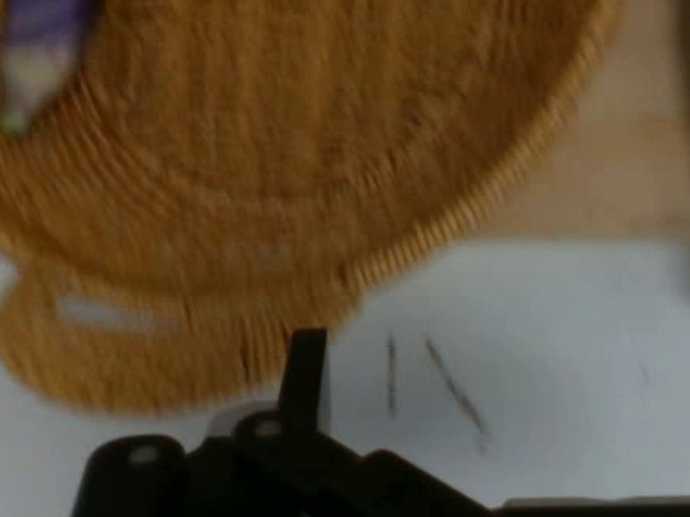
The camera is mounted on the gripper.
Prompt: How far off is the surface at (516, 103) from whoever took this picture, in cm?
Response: 32.7

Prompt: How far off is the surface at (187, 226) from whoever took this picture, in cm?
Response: 36.0

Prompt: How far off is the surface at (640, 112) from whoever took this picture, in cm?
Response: 33.9

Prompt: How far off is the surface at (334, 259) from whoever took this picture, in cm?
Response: 33.9

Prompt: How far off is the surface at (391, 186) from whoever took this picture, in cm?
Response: 34.4

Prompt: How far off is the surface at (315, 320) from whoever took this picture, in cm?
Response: 32.4

